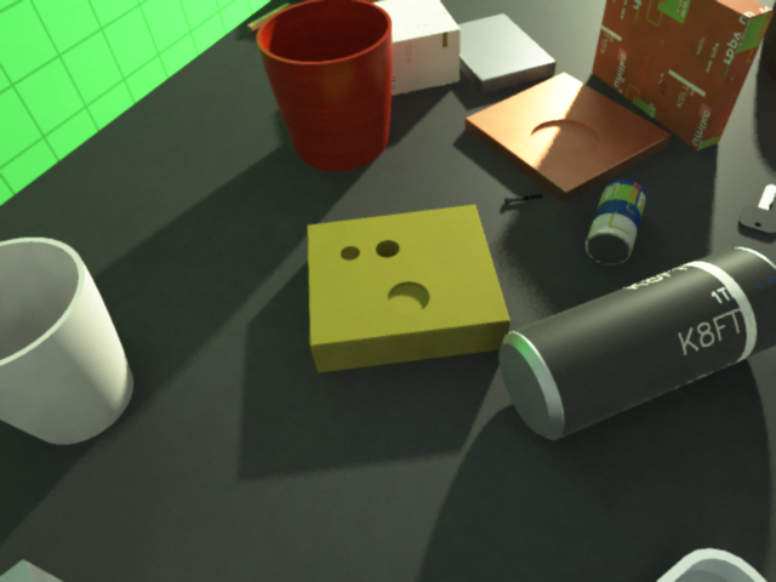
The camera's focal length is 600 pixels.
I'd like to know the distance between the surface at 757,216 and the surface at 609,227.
About 107 mm.
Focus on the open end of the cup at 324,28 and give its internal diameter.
About 84 mm.
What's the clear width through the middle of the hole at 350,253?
About 11 mm.
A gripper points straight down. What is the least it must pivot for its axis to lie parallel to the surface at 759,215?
About 90 deg.
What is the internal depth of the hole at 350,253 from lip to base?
About 4 mm.
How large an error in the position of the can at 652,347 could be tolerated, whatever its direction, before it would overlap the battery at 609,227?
About 33 mm.
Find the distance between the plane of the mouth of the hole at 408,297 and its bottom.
About 3 mm.
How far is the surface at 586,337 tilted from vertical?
About 87 deg.
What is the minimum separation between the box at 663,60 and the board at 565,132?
About 13 mm.
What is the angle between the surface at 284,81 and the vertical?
About 4 deg.
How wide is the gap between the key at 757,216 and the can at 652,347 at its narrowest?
About 69 mm.
